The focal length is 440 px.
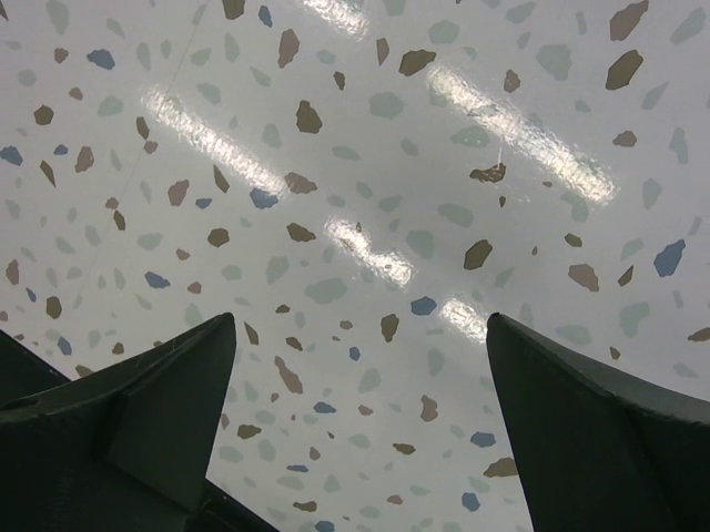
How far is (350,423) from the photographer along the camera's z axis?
0.305 meters

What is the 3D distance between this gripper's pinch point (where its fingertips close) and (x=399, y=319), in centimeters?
13.1

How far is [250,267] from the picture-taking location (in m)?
0.289

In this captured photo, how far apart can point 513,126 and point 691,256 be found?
0.120 meters

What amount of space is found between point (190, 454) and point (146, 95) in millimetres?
245

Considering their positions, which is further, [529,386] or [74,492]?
[529,386]

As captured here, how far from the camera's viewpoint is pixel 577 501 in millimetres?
87

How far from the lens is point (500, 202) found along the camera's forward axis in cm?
24.7

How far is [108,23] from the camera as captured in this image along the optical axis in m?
0.266

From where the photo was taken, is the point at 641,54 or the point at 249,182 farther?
the point at 249,182

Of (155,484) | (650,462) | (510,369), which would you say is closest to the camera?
(650,462)

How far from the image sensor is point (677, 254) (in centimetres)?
23.6

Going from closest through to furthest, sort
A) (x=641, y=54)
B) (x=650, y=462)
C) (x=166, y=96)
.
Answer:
(x=650, y=462), (x=641, y=54), (x=166, y=96)

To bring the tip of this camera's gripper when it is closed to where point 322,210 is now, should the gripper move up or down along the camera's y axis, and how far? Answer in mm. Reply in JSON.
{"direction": "up", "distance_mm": 57}

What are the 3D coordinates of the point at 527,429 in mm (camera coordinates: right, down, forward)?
(43, 41, 113)

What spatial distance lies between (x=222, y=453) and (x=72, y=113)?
0.265 meters

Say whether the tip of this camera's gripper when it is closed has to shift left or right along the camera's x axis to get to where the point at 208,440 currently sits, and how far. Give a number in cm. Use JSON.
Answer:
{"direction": "left", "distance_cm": 4.3}

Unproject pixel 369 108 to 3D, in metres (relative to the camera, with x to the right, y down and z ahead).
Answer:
(0.003, -0.094, 0.249)

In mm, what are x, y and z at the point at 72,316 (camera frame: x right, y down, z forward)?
(-223, 33, 330)

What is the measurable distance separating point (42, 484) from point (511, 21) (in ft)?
0.848

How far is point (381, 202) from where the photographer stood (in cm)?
26.1

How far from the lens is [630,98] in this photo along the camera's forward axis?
0.222 meters

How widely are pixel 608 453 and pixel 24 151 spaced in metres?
0.378

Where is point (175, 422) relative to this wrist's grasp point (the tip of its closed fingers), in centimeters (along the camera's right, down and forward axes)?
(-4.3, 1.8, -4.7)

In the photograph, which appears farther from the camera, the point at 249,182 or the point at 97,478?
the point at 249,182

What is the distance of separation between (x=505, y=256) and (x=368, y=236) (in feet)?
0.268

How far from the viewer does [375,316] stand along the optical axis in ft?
0.920
